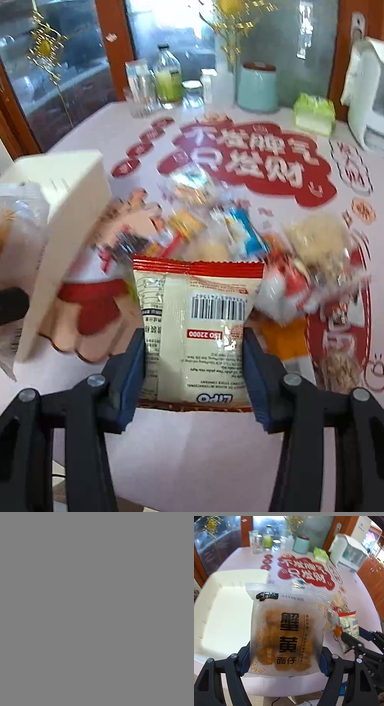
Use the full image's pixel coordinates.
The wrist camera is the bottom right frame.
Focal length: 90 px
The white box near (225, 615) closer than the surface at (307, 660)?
No.
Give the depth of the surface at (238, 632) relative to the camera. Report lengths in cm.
Approx. 24 centimeters.
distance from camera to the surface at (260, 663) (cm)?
Approx. 7 centimeters.
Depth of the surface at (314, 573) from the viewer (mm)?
Approx. 457 millimeters.
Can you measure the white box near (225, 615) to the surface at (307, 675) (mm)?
Approx. 334 millimeters.
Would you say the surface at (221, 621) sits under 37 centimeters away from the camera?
Yes.
